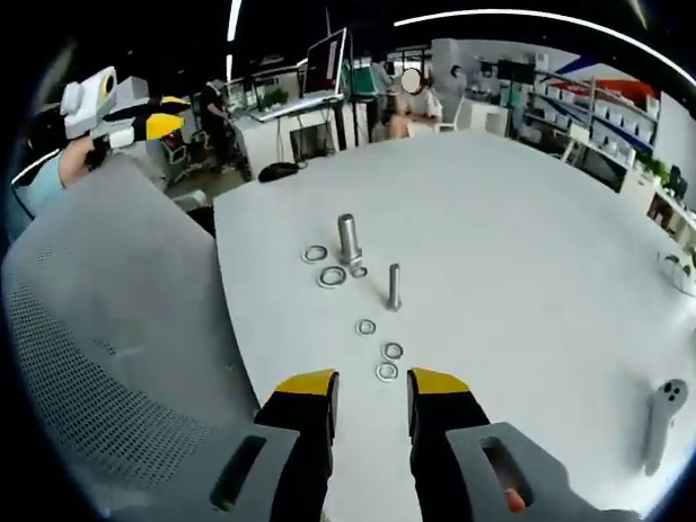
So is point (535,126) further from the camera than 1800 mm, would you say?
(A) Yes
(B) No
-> (A) Yes
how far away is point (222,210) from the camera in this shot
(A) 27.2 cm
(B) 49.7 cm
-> (B) 49.7 cm
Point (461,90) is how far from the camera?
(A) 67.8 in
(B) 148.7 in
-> (B) 148.7 in
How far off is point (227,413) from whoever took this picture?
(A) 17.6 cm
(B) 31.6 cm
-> (A) 17.6 cm
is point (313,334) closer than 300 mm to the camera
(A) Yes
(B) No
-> (A) Yes
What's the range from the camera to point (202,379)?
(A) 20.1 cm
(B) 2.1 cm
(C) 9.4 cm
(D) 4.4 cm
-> (A) 20.1 cm
